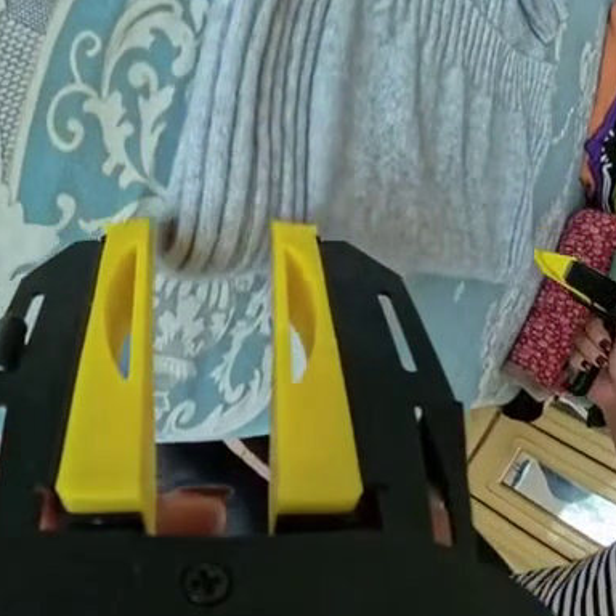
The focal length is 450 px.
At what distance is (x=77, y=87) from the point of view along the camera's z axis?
17.7 cm

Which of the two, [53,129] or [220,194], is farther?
[220,194]

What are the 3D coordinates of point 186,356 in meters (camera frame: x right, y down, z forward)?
(-0.081, 0.034, 0.299)

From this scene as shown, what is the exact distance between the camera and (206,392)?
1.077 feet

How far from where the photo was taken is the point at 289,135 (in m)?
0.27

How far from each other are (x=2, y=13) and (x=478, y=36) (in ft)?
1.48

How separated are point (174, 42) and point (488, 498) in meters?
2.56

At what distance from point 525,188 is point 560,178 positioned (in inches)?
15.05

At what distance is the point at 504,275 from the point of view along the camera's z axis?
23.92 inches

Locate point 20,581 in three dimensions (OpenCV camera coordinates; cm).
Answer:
(-3.4, 3.7, 4.5)

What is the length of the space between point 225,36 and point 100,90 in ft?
0.27

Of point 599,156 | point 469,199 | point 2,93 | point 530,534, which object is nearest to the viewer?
point 2,93

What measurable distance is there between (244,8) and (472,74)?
0.975 feet

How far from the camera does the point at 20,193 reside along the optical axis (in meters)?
0.18

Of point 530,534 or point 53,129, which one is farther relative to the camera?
point 530,534

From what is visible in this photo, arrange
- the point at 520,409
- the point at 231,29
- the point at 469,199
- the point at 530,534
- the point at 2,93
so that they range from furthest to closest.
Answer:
the point at 530,534
the point at 520,409
the point at 469,199
the point at 231,29
the point at 2,93

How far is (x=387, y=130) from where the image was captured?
0.35 m

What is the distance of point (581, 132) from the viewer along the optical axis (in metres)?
0.93

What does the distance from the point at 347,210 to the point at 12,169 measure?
0.24 metres

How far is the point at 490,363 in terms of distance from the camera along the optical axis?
91.6 cm

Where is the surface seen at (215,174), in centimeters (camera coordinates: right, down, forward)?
(-5.0, -7.5, 24.1)

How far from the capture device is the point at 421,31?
13.89 inches

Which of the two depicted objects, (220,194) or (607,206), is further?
(607,206)
